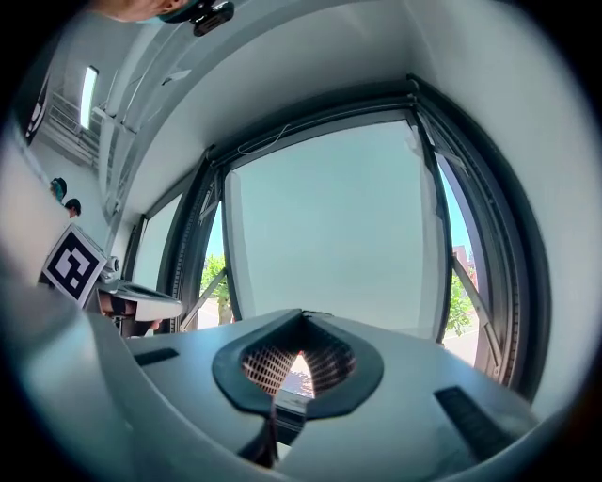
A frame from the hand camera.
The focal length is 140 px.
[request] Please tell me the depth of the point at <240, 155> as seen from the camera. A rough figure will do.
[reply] around 51 centimetres
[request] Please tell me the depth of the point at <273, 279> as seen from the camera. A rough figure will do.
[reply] around 52 centimetres
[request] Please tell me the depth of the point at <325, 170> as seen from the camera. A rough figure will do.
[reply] around 44 centimetres
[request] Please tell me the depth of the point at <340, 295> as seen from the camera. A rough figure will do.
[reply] around 43 centimetres
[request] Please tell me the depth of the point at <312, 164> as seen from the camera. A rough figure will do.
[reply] around 46 centimetres
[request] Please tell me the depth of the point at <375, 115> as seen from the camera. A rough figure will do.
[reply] around 34 centimetres
